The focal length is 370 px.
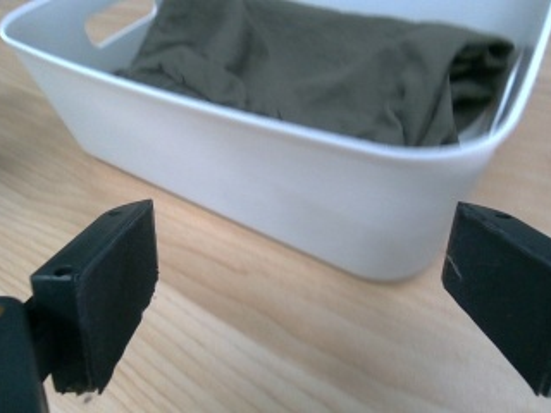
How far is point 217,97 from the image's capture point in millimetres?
237

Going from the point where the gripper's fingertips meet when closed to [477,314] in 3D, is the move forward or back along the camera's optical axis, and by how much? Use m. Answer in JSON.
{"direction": "back", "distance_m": 0.026}

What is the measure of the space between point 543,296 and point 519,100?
8.8 cm

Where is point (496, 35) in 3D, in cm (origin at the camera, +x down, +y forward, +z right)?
(-10.8, 23.9, 13.9)

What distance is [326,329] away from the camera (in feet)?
0.581

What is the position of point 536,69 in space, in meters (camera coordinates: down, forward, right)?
(-0.051, 0.142, 0.097)

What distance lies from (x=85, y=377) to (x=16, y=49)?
0.662 feet

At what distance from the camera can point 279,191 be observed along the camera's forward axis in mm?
161

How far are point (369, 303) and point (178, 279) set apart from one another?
0.100 meters

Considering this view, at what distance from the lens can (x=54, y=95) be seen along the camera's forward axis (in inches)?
8.53

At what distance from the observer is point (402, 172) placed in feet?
0.395

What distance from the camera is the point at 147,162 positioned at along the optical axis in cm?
21.5

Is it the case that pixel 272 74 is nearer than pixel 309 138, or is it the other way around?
pixel 309 138

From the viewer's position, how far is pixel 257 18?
0.296 metres

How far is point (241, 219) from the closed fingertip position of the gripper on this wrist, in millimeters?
97

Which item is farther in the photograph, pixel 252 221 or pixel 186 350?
pixel 252 221

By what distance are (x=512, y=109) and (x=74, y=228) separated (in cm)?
23.3

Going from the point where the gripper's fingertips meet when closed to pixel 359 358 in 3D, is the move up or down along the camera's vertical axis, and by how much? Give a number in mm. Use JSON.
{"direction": "down", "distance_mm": 60}

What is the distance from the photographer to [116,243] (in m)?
0.074

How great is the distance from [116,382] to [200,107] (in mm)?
129

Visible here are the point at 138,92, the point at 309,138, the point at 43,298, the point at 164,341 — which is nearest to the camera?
the point at 43,298

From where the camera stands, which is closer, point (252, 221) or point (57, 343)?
point (57, 343)

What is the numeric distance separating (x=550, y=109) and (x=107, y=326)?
1.041ft

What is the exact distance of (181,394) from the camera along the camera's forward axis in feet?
0.533

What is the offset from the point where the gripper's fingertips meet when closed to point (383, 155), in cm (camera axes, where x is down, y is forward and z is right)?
(-2.4, 0.4, 2.8)

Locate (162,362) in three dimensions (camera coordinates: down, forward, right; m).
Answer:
(0.073, 0.172, -0.053)

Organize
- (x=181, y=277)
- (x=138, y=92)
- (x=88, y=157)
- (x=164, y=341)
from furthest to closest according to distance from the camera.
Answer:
(x=88, y=157) > (x=181, y=277) > (x=164, y=341) > (x=138, y=92)
